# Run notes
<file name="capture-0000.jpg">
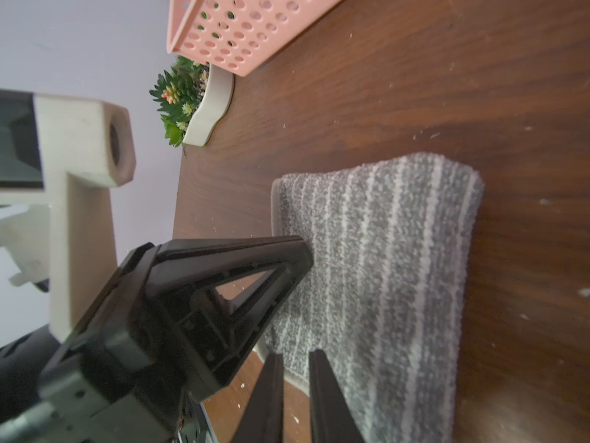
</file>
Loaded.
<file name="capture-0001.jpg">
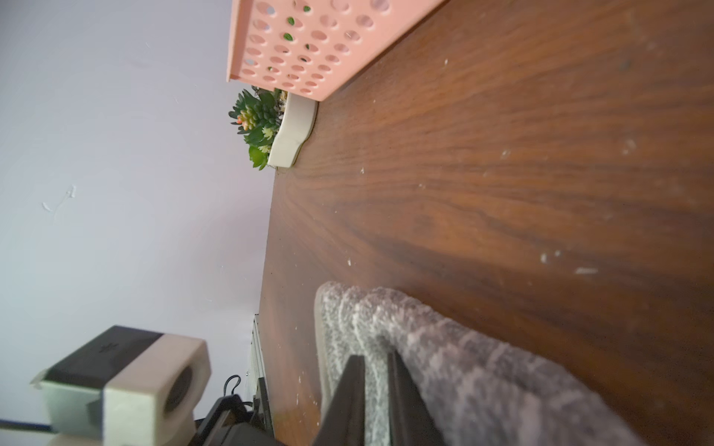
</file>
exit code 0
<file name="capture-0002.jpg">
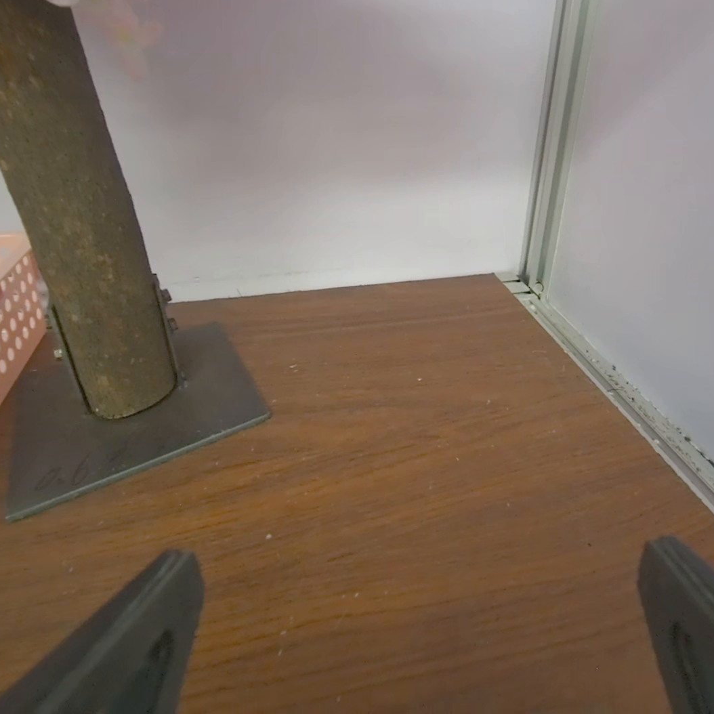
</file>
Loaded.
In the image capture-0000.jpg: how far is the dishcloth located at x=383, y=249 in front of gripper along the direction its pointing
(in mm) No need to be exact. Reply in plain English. The approach depth from the fingertips to the dishcloth located at x=383, y=249 is about 30 millimetres.
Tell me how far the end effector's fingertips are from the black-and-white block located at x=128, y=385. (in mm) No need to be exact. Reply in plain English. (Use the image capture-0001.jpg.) Straight-line range from the fingertips to the black-and-white block located at x=128, y=385: 95 millimetres.
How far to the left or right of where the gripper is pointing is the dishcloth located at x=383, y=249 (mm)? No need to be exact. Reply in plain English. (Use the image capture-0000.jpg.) The TCP must translate sideways to align with the dishcloth located at x=383, y=249, by 42 millimetres to the right.
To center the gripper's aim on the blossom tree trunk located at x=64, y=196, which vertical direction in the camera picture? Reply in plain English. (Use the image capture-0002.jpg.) In the camera picture, the vertical way to aim at the blossom tree trunk located at x=64, y=196 is up.
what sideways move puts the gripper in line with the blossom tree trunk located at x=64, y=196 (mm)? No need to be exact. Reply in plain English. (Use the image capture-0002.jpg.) The side offset from the fingertips to the blossom tree trunk located at x=64, y=196 works out to 180 millimetres to the left.
